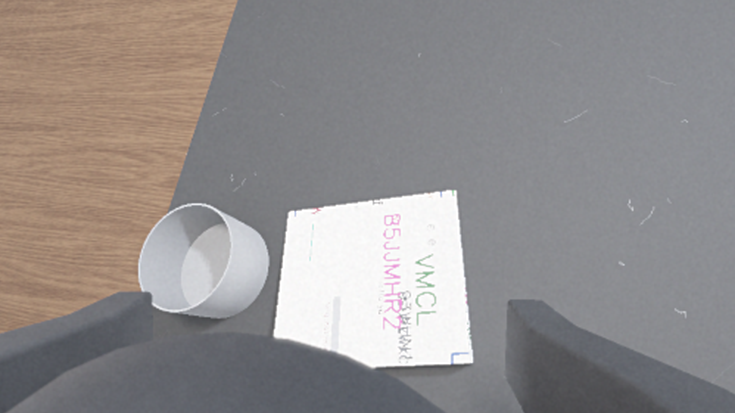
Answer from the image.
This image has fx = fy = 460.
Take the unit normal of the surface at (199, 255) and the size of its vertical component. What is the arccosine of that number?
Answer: ~0°
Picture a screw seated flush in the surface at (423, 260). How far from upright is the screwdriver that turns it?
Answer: ~8°
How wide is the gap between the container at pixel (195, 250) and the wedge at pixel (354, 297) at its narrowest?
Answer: ~14 mm
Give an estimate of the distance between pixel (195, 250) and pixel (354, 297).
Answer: ~134 mm
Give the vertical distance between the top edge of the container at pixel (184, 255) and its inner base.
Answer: ~41 mm
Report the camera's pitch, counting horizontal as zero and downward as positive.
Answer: ~64°
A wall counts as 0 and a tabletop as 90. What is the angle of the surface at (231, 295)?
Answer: ~1°
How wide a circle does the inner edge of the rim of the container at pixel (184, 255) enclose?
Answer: ~68 mm
